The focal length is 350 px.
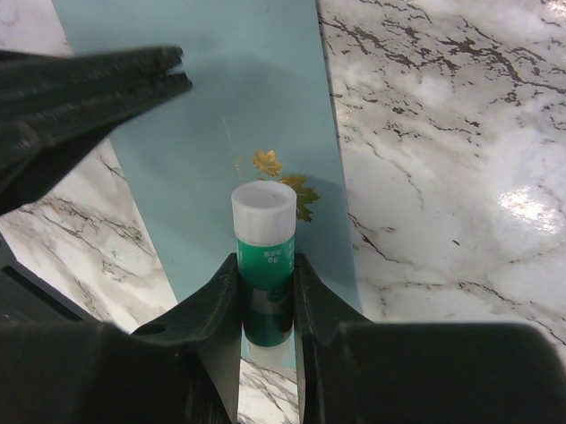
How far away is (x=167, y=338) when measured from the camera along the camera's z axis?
2.58 inches

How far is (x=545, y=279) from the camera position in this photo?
0.368 feet

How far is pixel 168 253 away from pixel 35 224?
11.9 centimetres

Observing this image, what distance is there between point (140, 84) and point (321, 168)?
0.067m

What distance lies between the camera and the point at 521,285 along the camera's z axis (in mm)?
117

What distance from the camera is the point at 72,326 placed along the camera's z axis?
0.114ft

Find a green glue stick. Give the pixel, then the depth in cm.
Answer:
[264,293], 11.6 cm

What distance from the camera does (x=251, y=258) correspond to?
0.358 feet

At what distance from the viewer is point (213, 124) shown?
13.8 cm

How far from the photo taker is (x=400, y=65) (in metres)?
0.102

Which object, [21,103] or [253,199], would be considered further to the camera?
[253,199]

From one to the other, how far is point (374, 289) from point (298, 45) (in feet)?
0.314

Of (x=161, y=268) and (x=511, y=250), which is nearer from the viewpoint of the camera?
(x=511, y=250)

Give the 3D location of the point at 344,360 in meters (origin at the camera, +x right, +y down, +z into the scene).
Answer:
(0.007, 0.016, 0.039)

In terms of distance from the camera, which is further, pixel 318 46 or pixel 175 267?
pixel 175 267

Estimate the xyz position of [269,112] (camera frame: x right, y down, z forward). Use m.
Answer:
(-0.005, -0.036, 0.126)

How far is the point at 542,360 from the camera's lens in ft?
0.103

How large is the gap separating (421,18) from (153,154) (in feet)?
0.389
